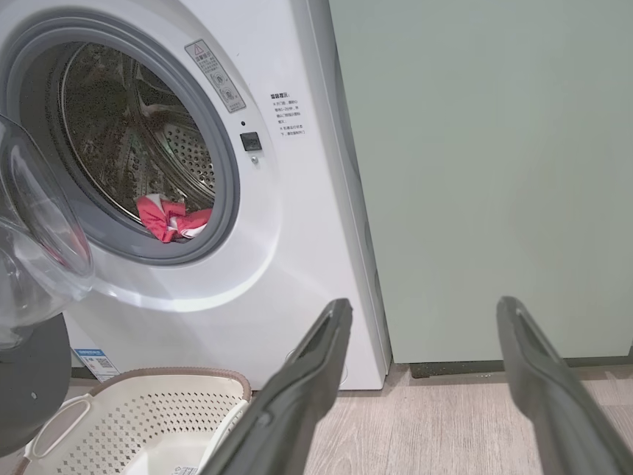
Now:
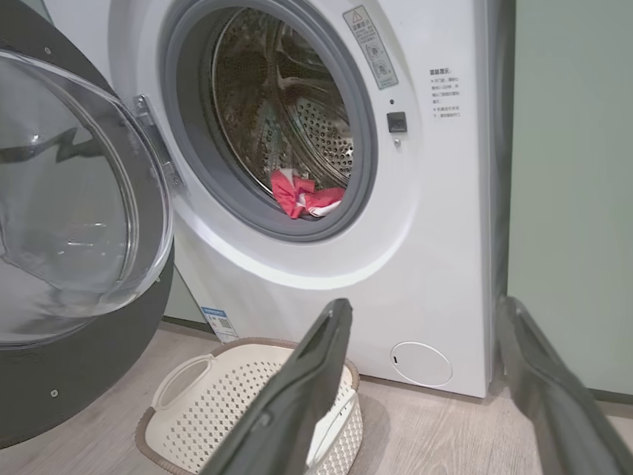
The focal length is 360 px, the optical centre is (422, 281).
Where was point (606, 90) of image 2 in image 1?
[421, 107]
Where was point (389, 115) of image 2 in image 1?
[243, 136]
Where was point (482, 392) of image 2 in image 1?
[378, 385]
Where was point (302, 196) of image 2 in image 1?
[173, 220]
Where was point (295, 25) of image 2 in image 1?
[139, 58]
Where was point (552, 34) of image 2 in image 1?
[369, 63]
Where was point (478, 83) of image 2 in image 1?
[315, 105]
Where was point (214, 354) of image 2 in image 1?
[92, 394]
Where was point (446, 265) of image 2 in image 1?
[320, 268]
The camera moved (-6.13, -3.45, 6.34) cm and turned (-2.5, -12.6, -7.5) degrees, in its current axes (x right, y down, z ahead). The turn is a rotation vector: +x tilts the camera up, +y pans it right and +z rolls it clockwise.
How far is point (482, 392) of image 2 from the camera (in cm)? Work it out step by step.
Same point in image 1: (378, 385)
Lens distortion: small
With the camera's turn undone = (378, 385) rotated by (2.5, 12.6, 7.5) degrees = (445, 366)
Shift in x = 445 - 482 = -37 px
Pixels from centre = 445 - 422 = 23 px
Depth = (focal length * move right - pixels from centre * move ahead) / shift = (360 * (-6.13) - 23 * 6.34) / (-37) = (-2206.8 - 145.82) / (-37) = -2352.62 / (-37) = 63.6 cm
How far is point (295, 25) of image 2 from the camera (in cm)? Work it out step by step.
Same point in image 1: (139, 58)
Lens distortion: too large to triangulate
Depth by eye ~ 40.5 cm
